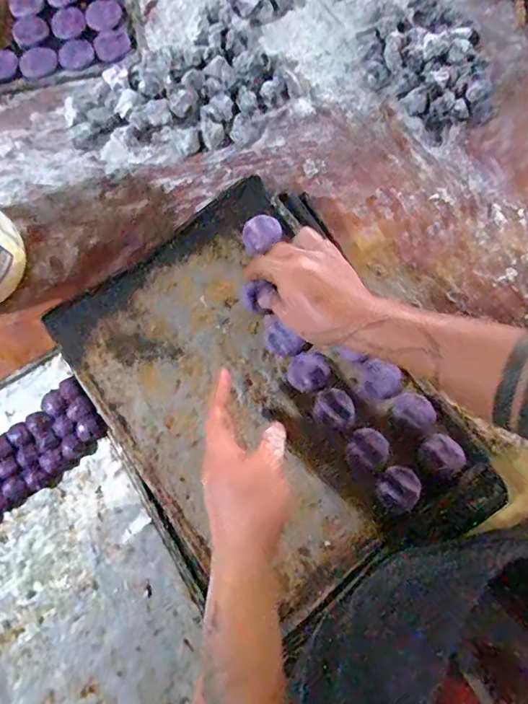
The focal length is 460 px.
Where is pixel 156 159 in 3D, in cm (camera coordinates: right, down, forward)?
(-15.1, -27.0, 65.0)

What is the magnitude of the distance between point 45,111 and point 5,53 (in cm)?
10.1

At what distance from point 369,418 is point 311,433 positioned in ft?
0.22

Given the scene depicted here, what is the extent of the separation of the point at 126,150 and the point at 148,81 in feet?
0.33

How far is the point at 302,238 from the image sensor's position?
0.52 m

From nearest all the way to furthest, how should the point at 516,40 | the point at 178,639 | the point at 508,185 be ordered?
1. the point at 178,639
2. the point at 508,185
3. the point at 516,40

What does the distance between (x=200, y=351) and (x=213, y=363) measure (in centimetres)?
2.2

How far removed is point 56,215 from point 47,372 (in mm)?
218

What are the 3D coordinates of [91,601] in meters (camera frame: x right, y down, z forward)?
(-0.191, 0.277, 0.514)

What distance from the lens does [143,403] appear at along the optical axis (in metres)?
0.53

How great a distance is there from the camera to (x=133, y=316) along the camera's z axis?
559 mm

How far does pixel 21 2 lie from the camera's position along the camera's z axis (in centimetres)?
68.7

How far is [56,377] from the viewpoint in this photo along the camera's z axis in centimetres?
55.9

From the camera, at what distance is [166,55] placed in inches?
26.07

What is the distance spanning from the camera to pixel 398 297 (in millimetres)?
597

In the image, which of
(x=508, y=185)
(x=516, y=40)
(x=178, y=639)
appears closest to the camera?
(x=178, y=639)

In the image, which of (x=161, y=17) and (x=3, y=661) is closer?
(x=3, y=661)

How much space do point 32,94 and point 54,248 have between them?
23.8 cm

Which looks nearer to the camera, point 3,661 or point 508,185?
point 3,661

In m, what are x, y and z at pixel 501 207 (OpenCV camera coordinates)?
(0.322, -0.196, 0.629)

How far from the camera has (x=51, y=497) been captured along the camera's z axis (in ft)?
1.78

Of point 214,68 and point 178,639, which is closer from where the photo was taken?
point 178,639

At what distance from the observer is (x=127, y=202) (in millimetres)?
629
